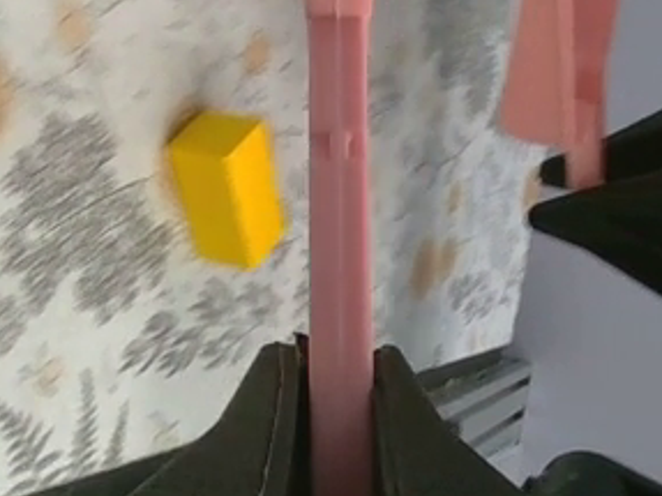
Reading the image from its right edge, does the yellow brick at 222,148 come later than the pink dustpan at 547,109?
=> yes
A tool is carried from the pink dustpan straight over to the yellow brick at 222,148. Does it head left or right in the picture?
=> left
